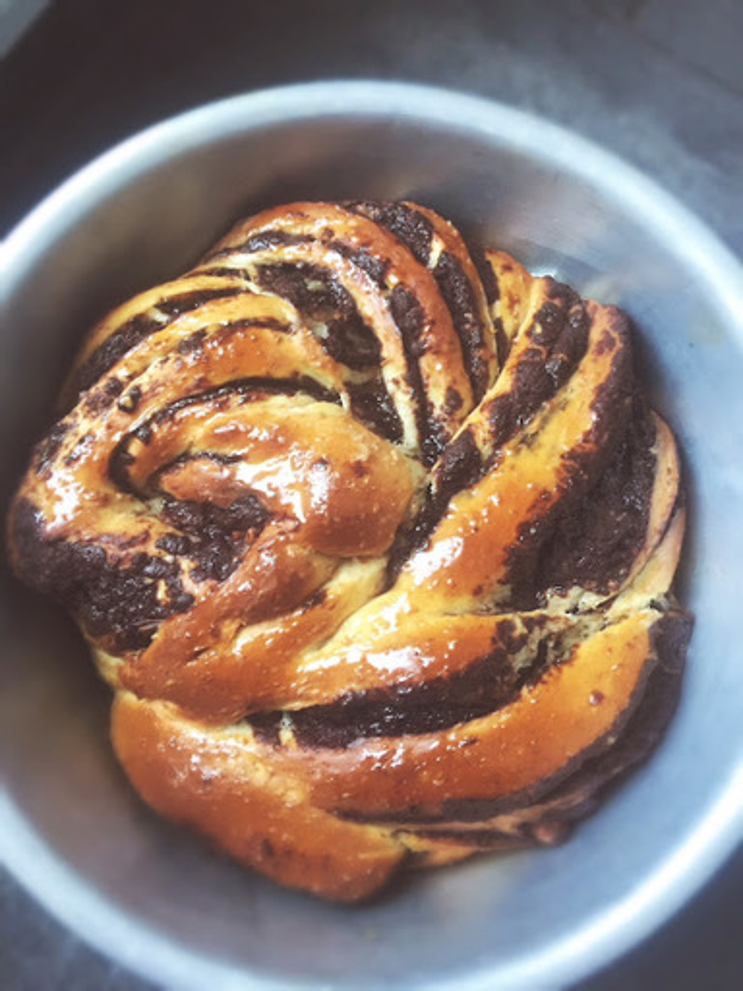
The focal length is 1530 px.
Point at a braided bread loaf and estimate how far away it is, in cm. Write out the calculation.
Pixel: (364, 546)
Edge pixels: (208, 256), (527, 842)
Size in pixels = sqrt((527 - 208)^2 + (842 - 256)^2) = 667 px
Physical size ≈ 17.5 cm
Depth = focal length * physical size / size in pixels = 1530 * 17.5 / 667 = 40.1 cm
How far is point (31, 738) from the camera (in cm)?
40.2
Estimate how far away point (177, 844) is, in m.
0.411
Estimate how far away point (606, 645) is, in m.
0.405
